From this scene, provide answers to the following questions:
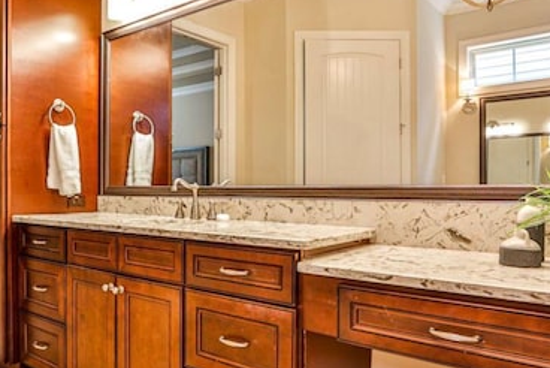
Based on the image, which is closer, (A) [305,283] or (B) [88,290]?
(A) [305,283]

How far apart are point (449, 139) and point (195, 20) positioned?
137cm

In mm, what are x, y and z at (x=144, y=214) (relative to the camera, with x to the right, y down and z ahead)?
(-721, 168, 2574)

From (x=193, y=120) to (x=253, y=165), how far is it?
1.49 ft

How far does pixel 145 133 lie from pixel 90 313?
110cm

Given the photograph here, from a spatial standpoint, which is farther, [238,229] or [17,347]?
[17,347]

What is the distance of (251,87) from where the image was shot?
2.22 metres

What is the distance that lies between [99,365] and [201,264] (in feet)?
2.43

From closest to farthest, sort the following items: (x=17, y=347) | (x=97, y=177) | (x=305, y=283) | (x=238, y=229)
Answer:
(x=305, y=283) → (x=238, y=229) → (x=17, y=347) → (x=97, y=177)

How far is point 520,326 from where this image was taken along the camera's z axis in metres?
1.13

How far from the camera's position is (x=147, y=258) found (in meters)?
1.76

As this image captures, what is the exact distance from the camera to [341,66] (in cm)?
199

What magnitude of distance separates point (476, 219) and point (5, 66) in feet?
7.26

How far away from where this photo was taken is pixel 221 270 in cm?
157

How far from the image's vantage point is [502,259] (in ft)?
4.72

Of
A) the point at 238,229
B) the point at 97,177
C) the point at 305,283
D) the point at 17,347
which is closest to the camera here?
the point at 305,283

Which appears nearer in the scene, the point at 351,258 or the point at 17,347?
the point at 351,258

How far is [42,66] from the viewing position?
2.48m

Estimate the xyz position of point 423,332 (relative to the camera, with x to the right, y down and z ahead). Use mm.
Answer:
(349, 360, 1226)

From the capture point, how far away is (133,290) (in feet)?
5.89

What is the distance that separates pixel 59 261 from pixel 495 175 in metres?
1.78

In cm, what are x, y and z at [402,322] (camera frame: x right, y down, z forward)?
(31, 34, 125)

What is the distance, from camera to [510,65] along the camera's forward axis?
5.57ft
